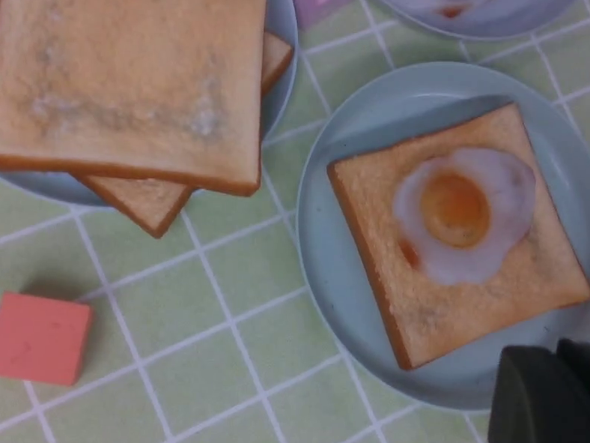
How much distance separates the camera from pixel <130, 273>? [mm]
333 millimetres.

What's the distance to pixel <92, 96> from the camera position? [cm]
29.2 centimetres.

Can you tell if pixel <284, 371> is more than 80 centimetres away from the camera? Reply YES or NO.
NO.

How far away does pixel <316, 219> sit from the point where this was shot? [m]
0.362 metres.

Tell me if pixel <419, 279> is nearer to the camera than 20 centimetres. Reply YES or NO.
NO.

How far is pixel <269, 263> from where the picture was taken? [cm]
35.3 centimetres.

